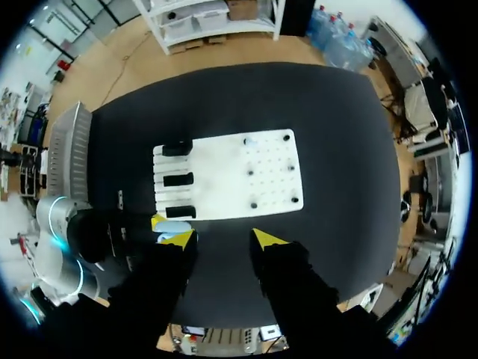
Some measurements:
If you stretched a string from the case seen at (173, 226) straight to the board seen at (239, 176), how long would it be? Spell it out.
Answer: sixteen centimetres
will need to grip the board, how wide is it
Spell it out.
Answer: sixteen centimetres
Depth comparison between the case and the board: which is farther?
Answer: the board
